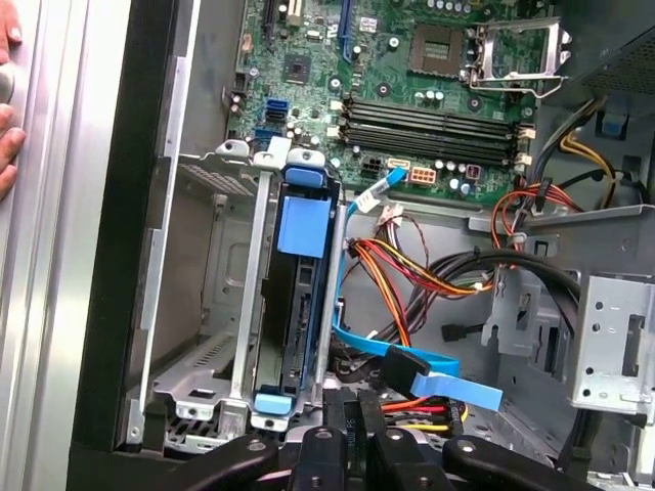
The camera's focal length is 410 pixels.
Input: Give the depth of pixel (368, 103) relative to the camera. Measure in millimeters. Digits only.
Output: 326
Input: In this picture, how far from the camera is the blue handle at (304, 224) in millimeters? Digits only.
Output: 189
Input: So which is further, the disk at (292, 317) or pixel (172, 274)?
Output: pixel (172, 274)
Input: 600 mm — is pixel (373, 371) closer than that to the camera? Write 1 for yes and 0 for no.
Output: 1
Input: How far off is pixel (13, 330) from whoever took this picture in millimeters? Digits only.
Output: 348
Input: camera to pixel (332, 444) distance pls
Measure in millimeters. Digits only.
Output: 106
Input: Which lies at a shorter distance from the camera: pixel (88, 460) or pixel (316, 37)?
Output: pixel (88, 460)
